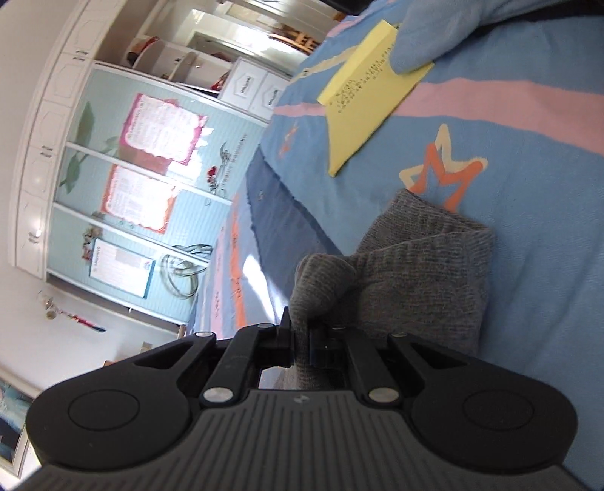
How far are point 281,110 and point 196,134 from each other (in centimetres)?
129.3

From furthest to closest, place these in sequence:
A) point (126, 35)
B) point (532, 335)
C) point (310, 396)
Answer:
point (126, 35) → point (532, 335) → point (310, 396)

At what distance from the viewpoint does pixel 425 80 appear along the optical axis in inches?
9.23

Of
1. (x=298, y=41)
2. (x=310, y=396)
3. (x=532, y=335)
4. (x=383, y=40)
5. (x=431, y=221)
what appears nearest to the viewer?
(x=310, y=396)

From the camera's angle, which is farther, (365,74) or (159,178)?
(159,178)

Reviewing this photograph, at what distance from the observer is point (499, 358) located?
0.366 ft

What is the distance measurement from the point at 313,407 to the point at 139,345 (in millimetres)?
2693

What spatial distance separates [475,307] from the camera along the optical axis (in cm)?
11.5

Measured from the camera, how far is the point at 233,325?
595 mm

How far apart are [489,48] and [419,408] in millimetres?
263

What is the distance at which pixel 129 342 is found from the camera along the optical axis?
2.078 metres

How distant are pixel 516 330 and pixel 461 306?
39 mm

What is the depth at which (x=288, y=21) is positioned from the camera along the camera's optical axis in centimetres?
229.0

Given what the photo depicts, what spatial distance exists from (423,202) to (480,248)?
6.1 cm

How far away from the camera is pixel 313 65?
76.3 centimetres

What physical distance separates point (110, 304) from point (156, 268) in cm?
68.5

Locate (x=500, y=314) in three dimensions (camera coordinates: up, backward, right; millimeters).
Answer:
(-37, -121, 106)

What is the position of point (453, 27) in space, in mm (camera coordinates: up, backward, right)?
(197, -167, 135)

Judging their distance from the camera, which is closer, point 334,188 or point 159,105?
point 334,188

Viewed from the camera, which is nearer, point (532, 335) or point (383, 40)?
point (532, 335)

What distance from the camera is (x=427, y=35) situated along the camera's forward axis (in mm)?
200

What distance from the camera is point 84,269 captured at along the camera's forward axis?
6.807ft

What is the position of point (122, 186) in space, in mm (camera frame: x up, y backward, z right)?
(502, -1954, -1499)
